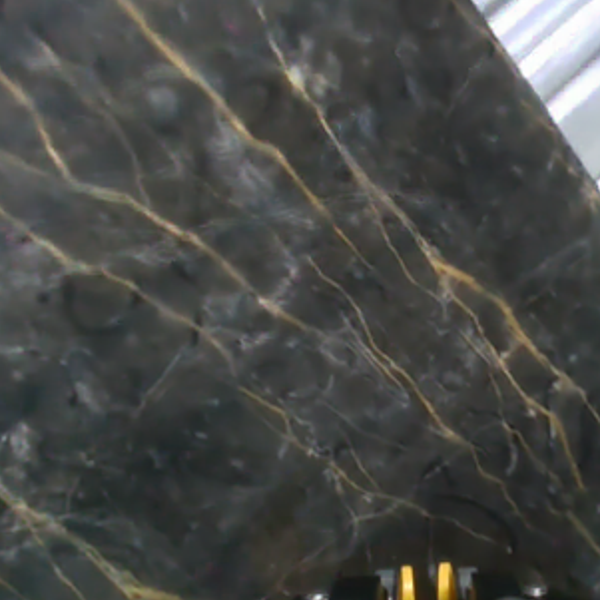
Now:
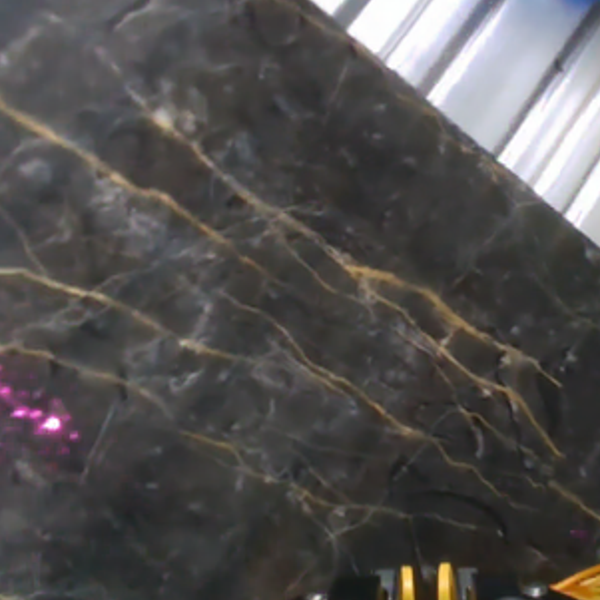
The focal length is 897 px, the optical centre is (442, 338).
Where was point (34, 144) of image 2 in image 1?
[166, 72]
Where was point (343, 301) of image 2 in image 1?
[421, 295]
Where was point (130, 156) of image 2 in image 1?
[255, 106]
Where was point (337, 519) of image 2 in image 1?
[364, 504]
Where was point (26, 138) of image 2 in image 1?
[160, 64]
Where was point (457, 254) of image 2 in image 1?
[538, 272]
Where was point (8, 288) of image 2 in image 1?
[110, 211]
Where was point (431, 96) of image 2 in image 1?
[551, 110]
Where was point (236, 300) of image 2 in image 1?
[321, 270]
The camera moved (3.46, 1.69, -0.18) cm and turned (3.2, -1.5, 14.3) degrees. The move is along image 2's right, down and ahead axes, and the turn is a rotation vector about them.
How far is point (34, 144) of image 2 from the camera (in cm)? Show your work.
Match in image 1: (166, 72)
Lens distortion: small
Corrected for the turn = (166, 72) rotated by (-3.2, 1.5, -14.3) degrees = (145, 199)
Shift in x = 145 − 34 = 111 px
Pixels from centre = 145 − 442 = -297 px
Depth = (focal length × move right − pixels from centre × move ahead) / shift = (897 × 3.46 − (-297) × (-0.18)) / 111 = (3103.62 − 53.46) / 111 = 3050.16 / 111 = 27.5 cm
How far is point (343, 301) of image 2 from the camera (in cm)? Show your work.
Match in image 1: (421, 295)
Lens distortion: small
Corrected for the turn = (421, 295) rotated by (-3.2, 1.5, -14.3) degrees = (441, 348)
Shift in x = 441 − 343 = 98 px
Pixels from centre = 441 − 442 = -1 px
Depth = (focal length × move right − pixels from centre × move ahead) / shift = (897 × 3.46 − (-1) × (-0.18)) / 98 = (3103.62 − 0.18) / 98 = 3103.44 / 98 = 31.7 cm
